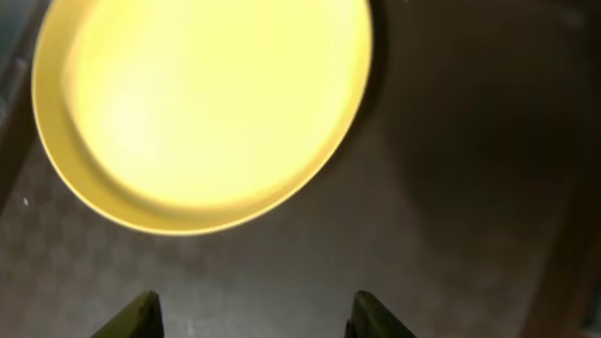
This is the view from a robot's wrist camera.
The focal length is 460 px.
Estimate how far from the lens the plate seen at (206, 61) is. Use cm. Answer: Depth: 24.5 cm.
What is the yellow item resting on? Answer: A dark surface.
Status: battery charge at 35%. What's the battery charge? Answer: The battery charge is 35%.
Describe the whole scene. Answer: A yellow, round-edged dish, cut off by the top of the picture, rests on a dark, blurry surface. Two black gripper fingertips poke in at the bottom edge. The right side is dark and out of focus, with a brownish strip near the edge.
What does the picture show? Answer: It shows a shallow yellow dish on a dark surface, with two black gripper tips at the bottom.
